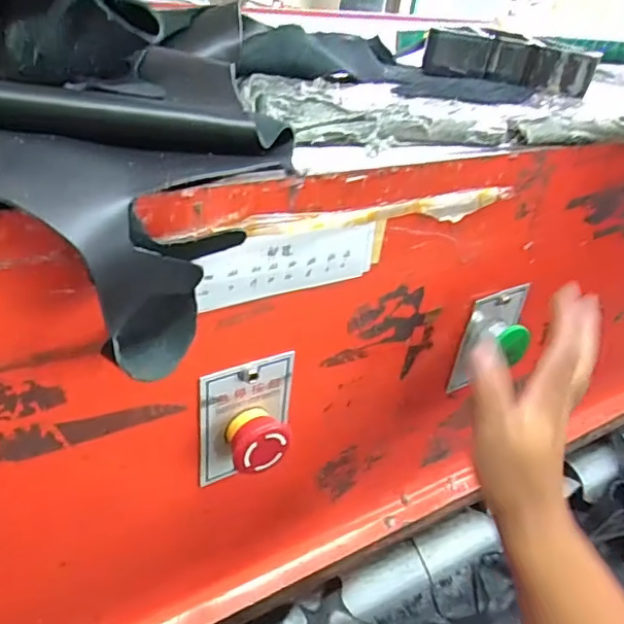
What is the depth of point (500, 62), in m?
0.436
